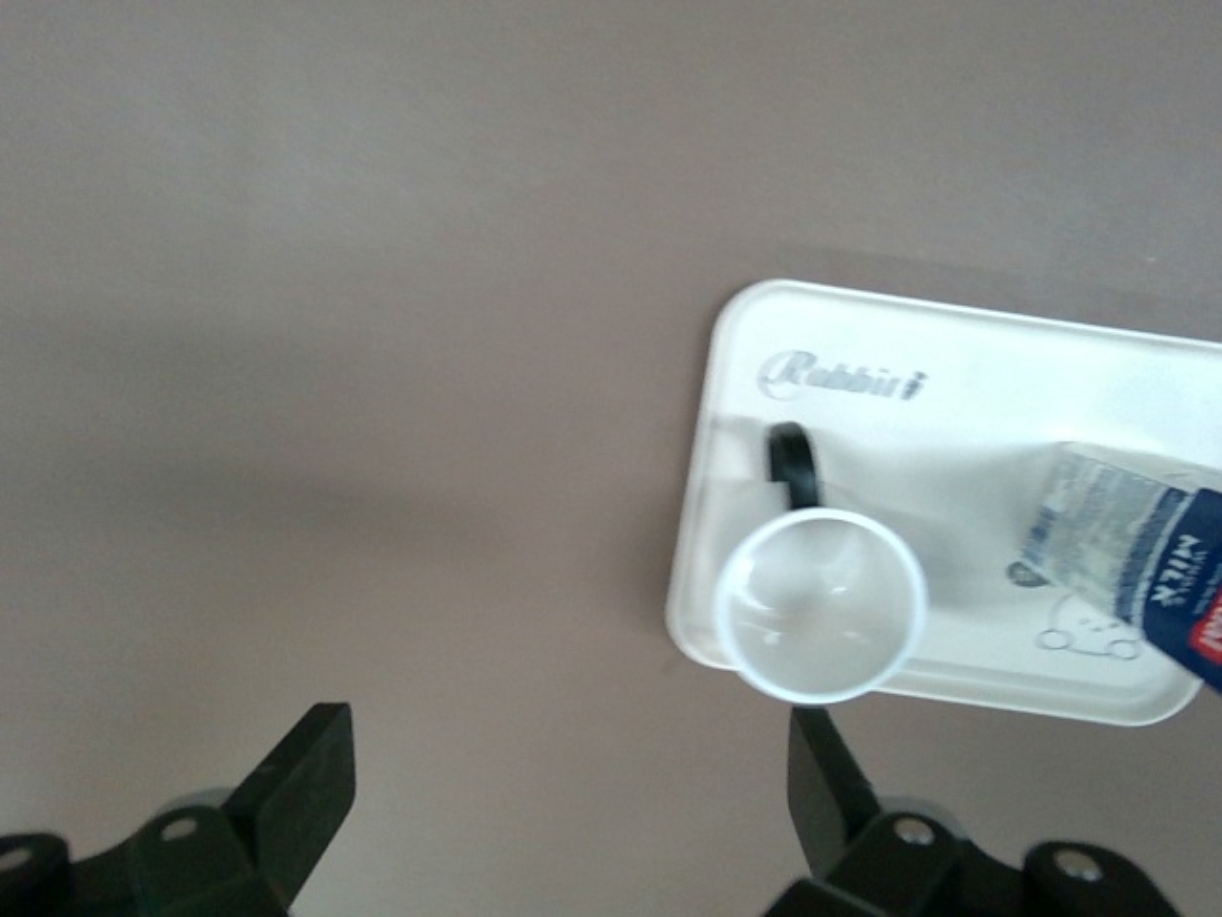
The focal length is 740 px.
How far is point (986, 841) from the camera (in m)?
0.460
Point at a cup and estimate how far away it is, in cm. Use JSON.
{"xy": [821, 597], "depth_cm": 42.7}
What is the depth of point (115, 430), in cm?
42.4
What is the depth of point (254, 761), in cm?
46.6
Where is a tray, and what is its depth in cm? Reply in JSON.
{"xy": [936, 405], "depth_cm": 40.2}
